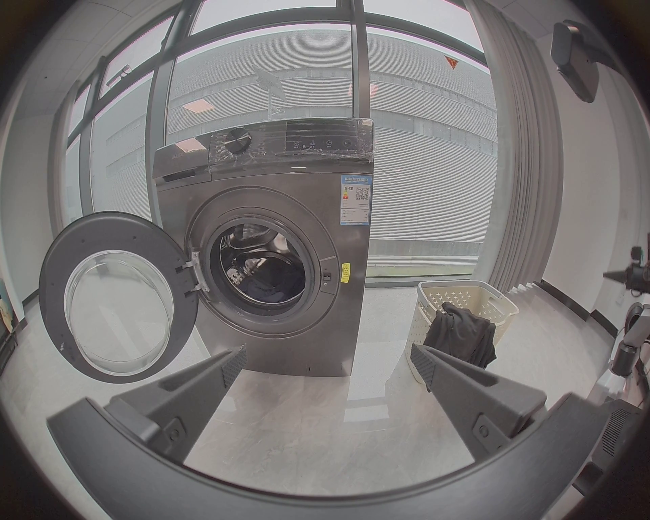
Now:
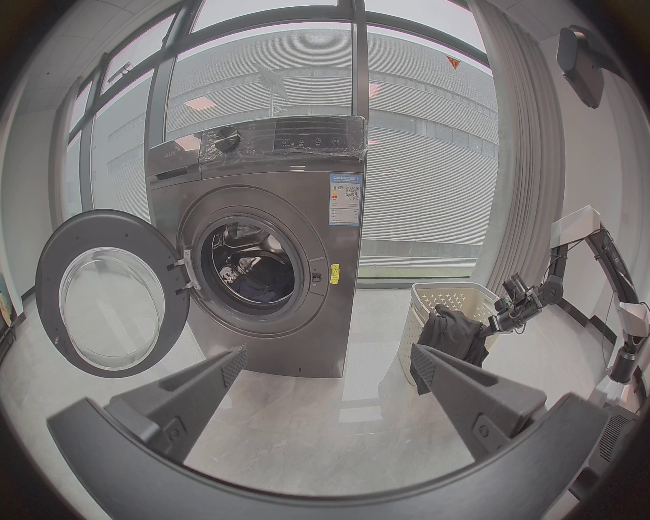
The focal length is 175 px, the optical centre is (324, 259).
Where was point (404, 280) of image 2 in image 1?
[406, 279]
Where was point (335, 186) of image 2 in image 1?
[346, 187]
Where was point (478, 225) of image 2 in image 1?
[477, 223]
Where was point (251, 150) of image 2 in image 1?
[262, 151]
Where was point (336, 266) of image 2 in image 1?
[347, 265]
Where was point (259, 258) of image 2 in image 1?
[264, 259]
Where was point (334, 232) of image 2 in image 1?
[345, 232]
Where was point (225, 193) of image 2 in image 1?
[236, 194]
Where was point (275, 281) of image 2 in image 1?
[281, 282]
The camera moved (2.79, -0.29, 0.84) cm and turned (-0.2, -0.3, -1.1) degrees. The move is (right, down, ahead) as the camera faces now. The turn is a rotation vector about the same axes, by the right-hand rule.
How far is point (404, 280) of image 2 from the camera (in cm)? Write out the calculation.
In image 1: (406, 279)
Lens distortion: small
With the camera's turn undone = (406, 279) rotated by (0.2, 0.3, 1.1) degrees = (407, 280)
Disparity in x = 407 - 404 = 3 px, too small to triangulate
Estimated depth ~ 127.6 cm
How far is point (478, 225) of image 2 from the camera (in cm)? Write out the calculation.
In image 1: (477, 223)
Lens distortion: too large to triangulate
Estimated depth ~ 113.1 cm
